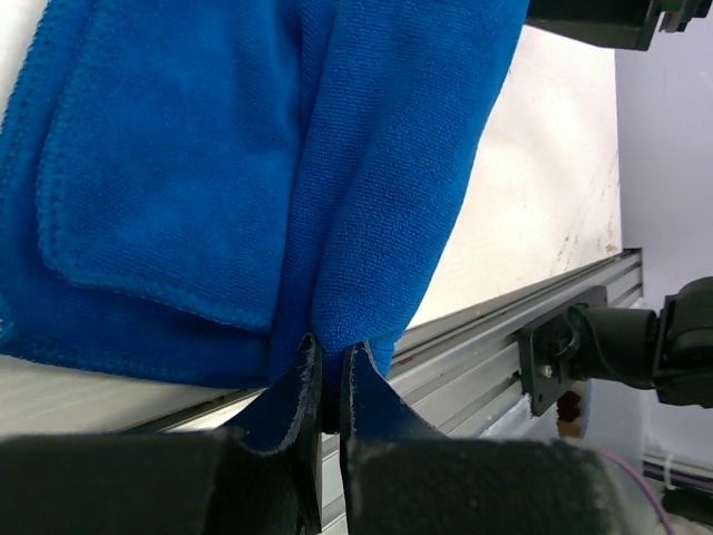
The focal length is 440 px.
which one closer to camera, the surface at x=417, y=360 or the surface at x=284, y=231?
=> the surface at x=284, y=231
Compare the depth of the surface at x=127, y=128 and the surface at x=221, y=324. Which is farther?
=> the surface at x=221, y=324
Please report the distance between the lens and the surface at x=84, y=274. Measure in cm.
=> 11.2cm
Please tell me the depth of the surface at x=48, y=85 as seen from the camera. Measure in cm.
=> 11.2cm
